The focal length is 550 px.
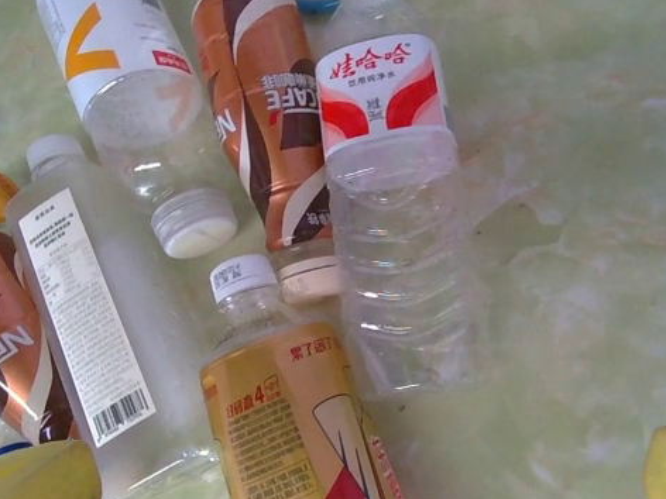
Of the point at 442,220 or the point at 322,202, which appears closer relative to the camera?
the point at 442,220

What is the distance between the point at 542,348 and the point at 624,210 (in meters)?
0.08

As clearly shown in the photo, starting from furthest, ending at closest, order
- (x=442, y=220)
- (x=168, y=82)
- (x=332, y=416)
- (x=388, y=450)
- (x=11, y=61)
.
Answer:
(x=11, y=61), (x=168, y=82), (x=388, y=450), (x=442, y=220), (x=332, y=416)

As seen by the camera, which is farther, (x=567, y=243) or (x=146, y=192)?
(x=146, y=192)

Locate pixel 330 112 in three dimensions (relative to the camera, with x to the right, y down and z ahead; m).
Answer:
(-0.001, -0.062, 0.247)

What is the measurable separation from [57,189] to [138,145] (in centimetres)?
4.7

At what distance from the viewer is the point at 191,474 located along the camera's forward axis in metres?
0.27

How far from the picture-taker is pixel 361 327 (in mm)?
239

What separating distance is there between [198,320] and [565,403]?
19.3 cm

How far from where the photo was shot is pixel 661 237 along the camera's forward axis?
0.25 m

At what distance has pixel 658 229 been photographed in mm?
249

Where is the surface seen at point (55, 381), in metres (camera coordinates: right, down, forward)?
(-0.139, 0.066, 0.280)

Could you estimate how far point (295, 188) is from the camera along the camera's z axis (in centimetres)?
26.6

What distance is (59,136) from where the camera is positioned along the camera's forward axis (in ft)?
1.05

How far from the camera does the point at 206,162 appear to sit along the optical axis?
0.33m

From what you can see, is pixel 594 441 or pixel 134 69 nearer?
pixel 594 441

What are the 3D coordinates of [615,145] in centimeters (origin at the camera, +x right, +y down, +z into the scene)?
(14.0, -5.1, 26.3)

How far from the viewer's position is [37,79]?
0.39m

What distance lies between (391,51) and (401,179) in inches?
2.30

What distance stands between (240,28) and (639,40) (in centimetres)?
20.2

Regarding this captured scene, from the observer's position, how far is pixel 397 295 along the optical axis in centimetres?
24.2

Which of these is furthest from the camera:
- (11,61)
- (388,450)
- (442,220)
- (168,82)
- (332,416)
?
(11,61)

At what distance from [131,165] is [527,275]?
0.680 ft
